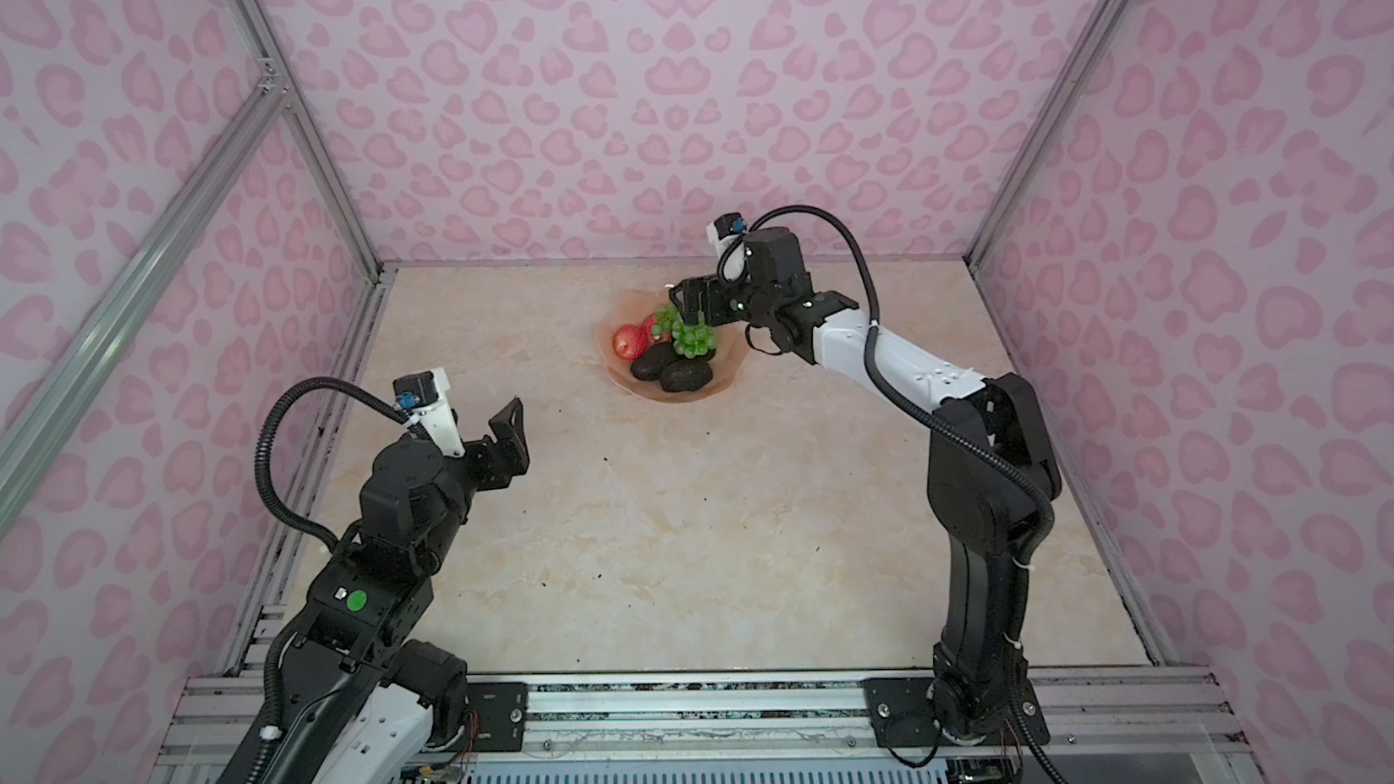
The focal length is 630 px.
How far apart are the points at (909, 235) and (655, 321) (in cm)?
55.6
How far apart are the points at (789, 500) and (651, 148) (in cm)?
61.1
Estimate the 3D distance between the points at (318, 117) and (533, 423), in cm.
60.4
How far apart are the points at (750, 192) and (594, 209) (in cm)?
28.9
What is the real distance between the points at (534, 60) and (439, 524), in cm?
70.5
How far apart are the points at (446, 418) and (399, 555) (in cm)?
13.9
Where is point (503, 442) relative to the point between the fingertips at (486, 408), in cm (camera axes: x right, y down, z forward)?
3.8, 2.3, -8.5
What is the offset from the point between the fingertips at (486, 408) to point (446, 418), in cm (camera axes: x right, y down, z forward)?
-1.4, -0.6, -10.8
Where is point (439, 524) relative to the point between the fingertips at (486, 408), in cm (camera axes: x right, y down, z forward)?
0.4, 7.4, -18.5
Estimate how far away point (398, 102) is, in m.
1.009
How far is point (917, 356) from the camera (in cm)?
60.4
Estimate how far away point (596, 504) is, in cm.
92.6
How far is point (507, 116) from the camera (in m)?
1.037
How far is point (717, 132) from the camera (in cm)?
105.9
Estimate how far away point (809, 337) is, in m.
0.692
